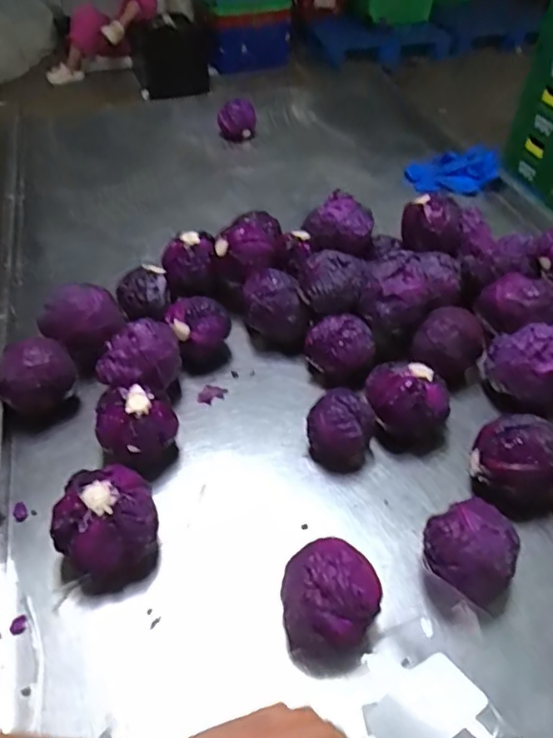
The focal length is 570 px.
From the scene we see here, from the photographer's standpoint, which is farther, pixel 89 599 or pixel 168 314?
pixel 168 314

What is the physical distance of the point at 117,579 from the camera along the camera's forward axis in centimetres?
68.1

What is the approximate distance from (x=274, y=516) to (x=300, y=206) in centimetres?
89.0

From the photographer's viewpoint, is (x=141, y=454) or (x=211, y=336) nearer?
(x=141, y=454)

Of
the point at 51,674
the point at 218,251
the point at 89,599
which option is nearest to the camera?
the point at 51,674

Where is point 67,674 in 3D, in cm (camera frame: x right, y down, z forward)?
(-22.2, 32.4, 60.1)

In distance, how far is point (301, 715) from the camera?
437 millimetres

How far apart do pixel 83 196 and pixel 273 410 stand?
30.48 inches

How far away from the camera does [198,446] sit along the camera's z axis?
0.824m

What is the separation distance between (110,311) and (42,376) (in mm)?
166

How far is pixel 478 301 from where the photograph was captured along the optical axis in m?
0.960

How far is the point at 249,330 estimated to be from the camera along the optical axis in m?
0.992

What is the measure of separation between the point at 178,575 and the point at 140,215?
0.901 m

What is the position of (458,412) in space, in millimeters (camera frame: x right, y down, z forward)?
(283, 68, 881)

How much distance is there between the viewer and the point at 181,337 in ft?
2.901

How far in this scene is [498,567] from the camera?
0.609 metres

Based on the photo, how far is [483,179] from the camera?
4.613 ft

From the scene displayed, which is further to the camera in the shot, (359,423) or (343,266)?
(343,266)

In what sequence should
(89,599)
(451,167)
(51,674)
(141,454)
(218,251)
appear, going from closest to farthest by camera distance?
(51,674) < (89,599) < (141,454) < (218,251) < (451,167)

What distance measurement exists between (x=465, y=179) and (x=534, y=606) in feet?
3.485

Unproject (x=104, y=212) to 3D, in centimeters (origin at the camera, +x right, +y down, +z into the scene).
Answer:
(-39.8, -36.2, 131.2)

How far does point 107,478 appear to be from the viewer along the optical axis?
2.157 feet

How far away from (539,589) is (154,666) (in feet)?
1.518
